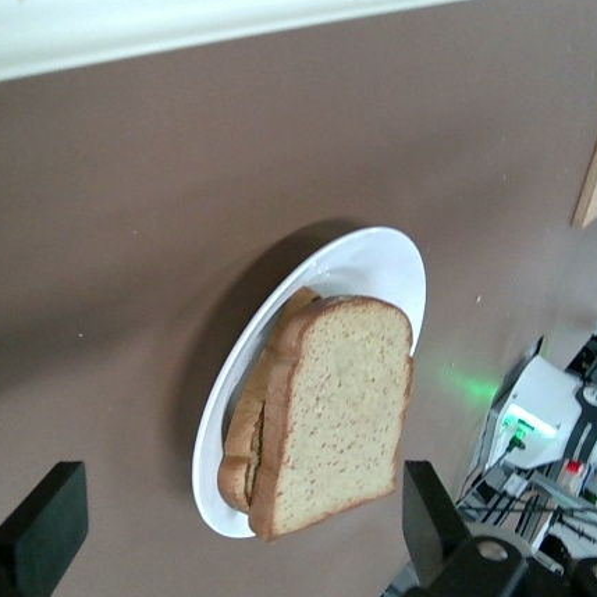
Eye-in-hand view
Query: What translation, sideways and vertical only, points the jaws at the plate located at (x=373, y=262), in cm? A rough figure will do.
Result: right 7 cm, then up 5 cm
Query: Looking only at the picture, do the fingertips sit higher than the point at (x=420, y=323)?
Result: no
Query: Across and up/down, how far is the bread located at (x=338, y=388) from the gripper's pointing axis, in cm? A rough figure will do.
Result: right 5 cm, then down 2 cm
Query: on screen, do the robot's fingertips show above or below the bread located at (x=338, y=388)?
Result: below
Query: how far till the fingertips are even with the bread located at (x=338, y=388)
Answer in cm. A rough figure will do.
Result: 16 cm
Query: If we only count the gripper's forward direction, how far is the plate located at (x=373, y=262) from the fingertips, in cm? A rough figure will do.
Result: 19 cm
